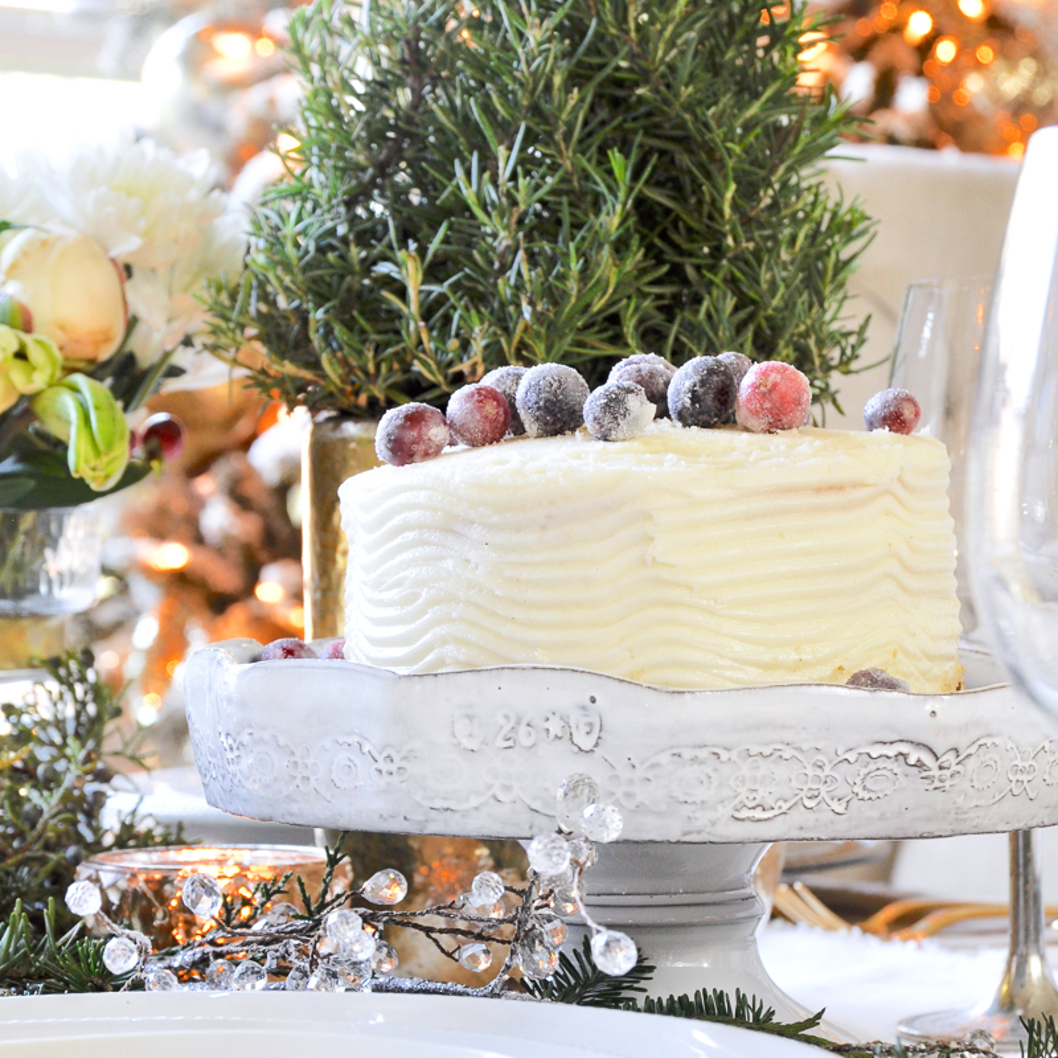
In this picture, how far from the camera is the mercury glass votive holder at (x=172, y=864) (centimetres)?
Close to 66.1 centimeters.
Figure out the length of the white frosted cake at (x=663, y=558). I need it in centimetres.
About 16.9 centimeters.
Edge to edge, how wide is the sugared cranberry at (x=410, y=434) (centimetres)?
1.8 centimeters, roughly.
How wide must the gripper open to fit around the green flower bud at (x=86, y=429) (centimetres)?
Looks like 2.3 centimeters.
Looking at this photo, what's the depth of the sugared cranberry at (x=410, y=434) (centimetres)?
Depth: 63.9 centimeters.
